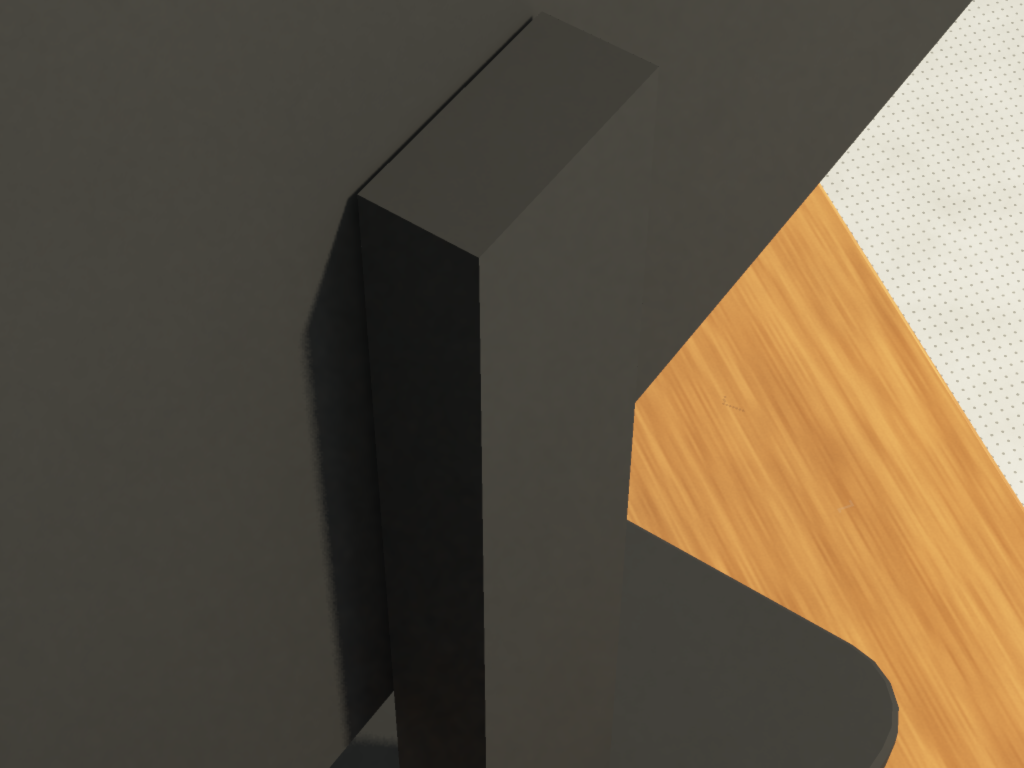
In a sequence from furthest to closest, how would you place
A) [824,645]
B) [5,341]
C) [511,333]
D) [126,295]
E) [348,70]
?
1. [824,645]
2. [511,333]
3. [348,70]
4. [126,295]
5. [5,341]

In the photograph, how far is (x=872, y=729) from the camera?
63.1 centimetres

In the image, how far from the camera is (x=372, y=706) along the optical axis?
50.9cm

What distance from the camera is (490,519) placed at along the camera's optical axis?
0.439m

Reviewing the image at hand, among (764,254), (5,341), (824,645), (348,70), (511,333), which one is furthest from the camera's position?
(764,254)

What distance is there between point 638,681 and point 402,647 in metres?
0.160

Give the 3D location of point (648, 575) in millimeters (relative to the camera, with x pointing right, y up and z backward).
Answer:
(39, -55, -663)

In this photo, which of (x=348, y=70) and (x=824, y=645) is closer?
(x=348, y=70)

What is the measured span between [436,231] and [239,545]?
73 millimetres

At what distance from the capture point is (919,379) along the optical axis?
721 millimetres

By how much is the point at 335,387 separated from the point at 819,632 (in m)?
0.271

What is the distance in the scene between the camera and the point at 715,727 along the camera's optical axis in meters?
0.632

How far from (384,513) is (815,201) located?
0.346 m

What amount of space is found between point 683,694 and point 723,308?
151mm

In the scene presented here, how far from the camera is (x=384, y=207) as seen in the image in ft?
1.262

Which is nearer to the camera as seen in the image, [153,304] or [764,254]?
[153,304]

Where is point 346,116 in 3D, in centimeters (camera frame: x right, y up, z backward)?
(-2.7, 4.3, -37.4)

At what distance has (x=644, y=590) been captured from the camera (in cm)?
66.0

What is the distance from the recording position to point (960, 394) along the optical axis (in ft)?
5.857

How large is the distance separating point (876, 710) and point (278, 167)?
329 mm

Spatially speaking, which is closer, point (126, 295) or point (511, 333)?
point (126, 295)

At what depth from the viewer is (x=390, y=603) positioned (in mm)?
483

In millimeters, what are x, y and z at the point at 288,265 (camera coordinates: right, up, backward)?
(-37, 20, -381)
